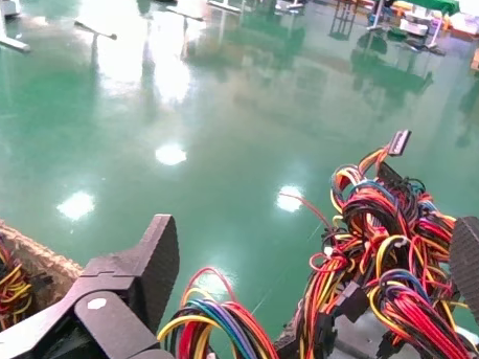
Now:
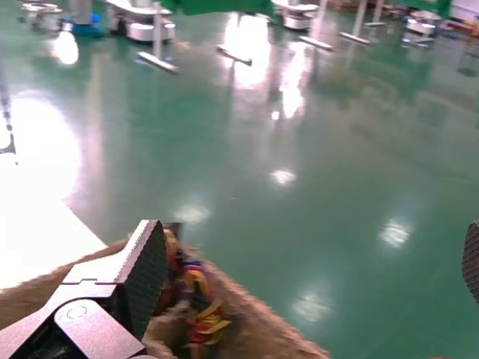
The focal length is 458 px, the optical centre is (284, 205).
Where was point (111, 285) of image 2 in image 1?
on the gripper
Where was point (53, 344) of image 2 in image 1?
on the gripper
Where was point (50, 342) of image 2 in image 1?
on the gripper
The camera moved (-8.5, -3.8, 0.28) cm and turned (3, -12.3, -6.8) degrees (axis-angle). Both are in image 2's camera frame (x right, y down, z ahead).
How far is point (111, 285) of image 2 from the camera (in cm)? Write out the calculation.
Match in image 1: it moves with the camera, so can't triangulate
Depth by eye ~ 10.9 cm
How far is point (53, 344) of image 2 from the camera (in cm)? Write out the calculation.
Match in image 1: it moves with the camera, so can't triangulate
Depth by eye ~ 9.4 cm
